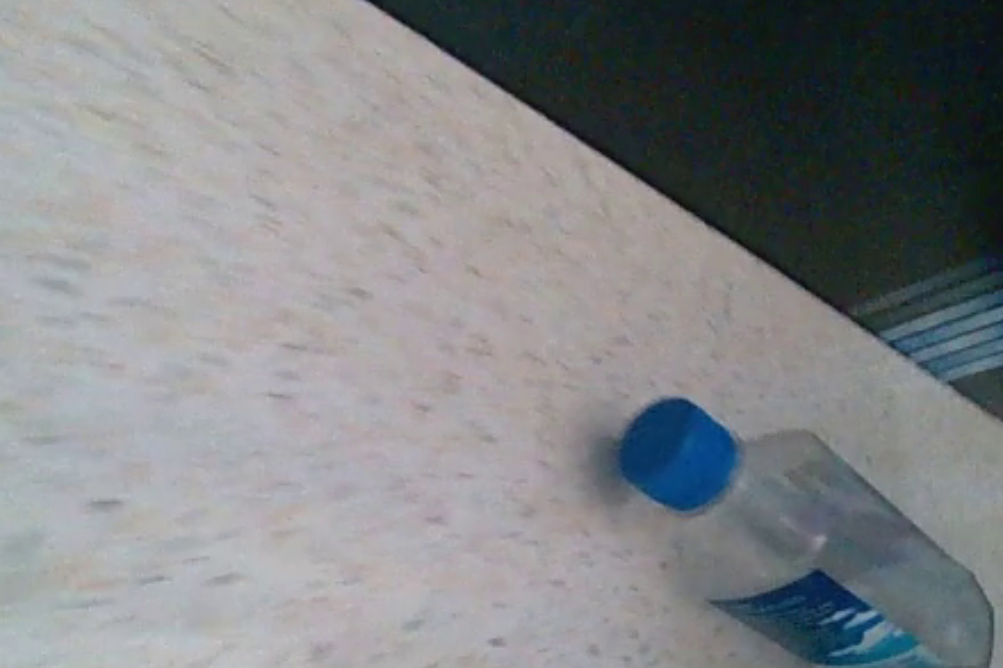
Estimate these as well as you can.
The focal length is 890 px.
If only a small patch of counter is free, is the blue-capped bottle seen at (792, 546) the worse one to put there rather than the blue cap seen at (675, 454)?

yes

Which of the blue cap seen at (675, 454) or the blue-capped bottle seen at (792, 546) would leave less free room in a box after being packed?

the blue-capped bottle

